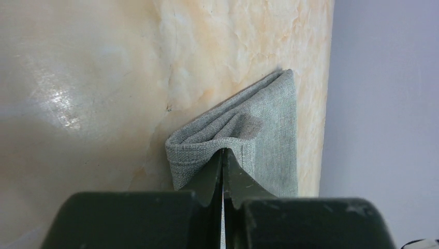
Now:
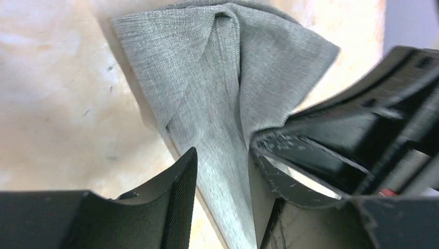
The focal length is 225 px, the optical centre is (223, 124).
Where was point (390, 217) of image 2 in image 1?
on the gripper
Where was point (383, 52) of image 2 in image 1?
[322, 154]
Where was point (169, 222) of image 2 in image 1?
on the gripper
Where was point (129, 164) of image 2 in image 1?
out of view
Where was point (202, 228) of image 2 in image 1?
out of view
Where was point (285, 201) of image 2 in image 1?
on the gripper
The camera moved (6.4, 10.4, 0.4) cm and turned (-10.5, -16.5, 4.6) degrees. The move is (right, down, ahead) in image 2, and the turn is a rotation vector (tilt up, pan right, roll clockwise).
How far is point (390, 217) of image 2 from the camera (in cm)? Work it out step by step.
Same point in image 1: it moves with the camera, so can't triangulate
Depth by eye ~ 3.1 cm
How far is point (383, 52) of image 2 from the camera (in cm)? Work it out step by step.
Same point in image 1: (322, 154)
Lens distortion: small
Without the rotation = (322, 154) rotated by (10.5, 16.5, -4.6) degrees = (414, 102)
Parallax in y = 102 - 52 = 50 px
Pixels from centre = 102 - 124 = -22 px
Depth = (focal length * move down - pixels from centre * move ahead) / parallax = (225 * 10.4 - (-22) * 0.4) / 50 = (2340 - (-8.8)) / 50 = 2348.8 / 50 = 47.0 cm
